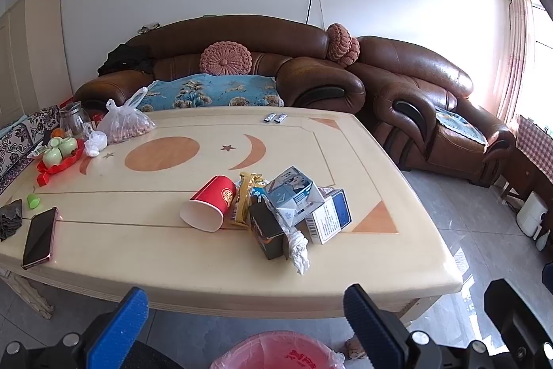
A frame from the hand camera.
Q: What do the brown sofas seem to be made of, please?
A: Leather or imitation leather
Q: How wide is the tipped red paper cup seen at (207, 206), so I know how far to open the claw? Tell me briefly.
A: Somewhere near 6.1 cm.
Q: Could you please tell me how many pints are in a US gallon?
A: There are eight US pints in a US gallon.
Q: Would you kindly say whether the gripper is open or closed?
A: The gripper is open.
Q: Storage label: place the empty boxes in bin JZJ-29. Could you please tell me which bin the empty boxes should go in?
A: The empty boxes should go in bin JZJ-29.
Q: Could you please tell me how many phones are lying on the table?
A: One phone
